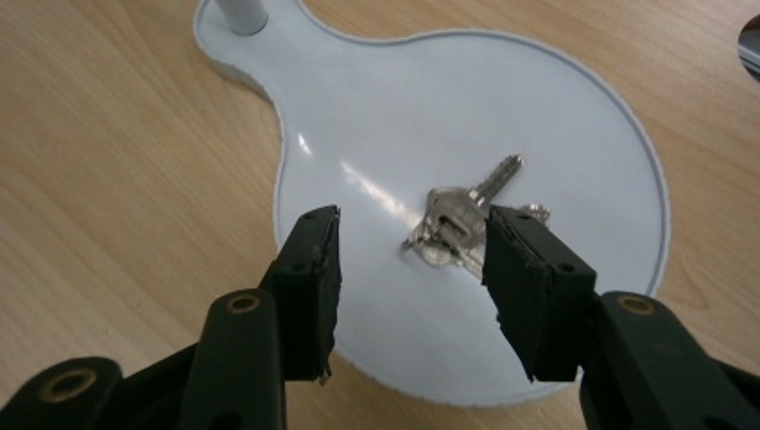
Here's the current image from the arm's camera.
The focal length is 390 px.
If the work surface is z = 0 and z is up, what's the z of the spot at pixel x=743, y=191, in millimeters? It's 0 mm up.
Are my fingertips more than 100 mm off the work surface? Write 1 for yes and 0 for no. 0
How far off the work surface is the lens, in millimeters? It's 179 mm up.
